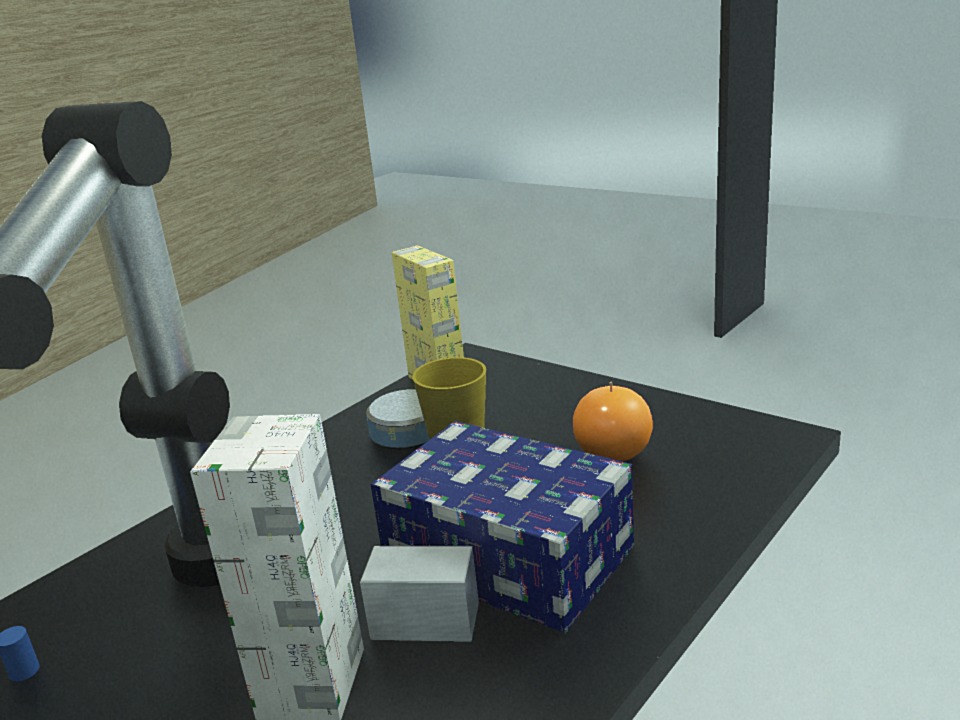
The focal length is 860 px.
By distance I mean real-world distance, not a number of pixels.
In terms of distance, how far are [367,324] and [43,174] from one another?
3325 mm

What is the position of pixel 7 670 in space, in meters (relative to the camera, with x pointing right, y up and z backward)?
(-0.364, -0.239, -0.665)

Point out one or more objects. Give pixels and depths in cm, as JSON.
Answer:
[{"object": "cylinder", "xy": [18, 653], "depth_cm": 66.0}, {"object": "cup", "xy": [451, 399], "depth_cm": 86.0}]

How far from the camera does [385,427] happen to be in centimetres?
93.4

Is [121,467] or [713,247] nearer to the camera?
[121,467]

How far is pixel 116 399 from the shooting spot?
3.404m

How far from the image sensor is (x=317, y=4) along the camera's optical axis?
5.187 metres

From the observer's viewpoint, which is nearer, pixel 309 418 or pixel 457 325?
pixel 309 418

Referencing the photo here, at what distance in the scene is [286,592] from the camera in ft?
1.830

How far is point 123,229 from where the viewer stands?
25.14 inches

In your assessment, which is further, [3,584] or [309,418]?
[3,584]

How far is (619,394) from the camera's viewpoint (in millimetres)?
858

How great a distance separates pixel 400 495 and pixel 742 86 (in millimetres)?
2828

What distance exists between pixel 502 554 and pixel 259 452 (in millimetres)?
220

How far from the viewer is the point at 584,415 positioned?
2.808 ft

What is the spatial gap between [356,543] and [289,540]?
0.850 ft

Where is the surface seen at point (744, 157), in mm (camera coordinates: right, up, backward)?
(994, 761, -3243)

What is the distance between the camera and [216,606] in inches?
28.68
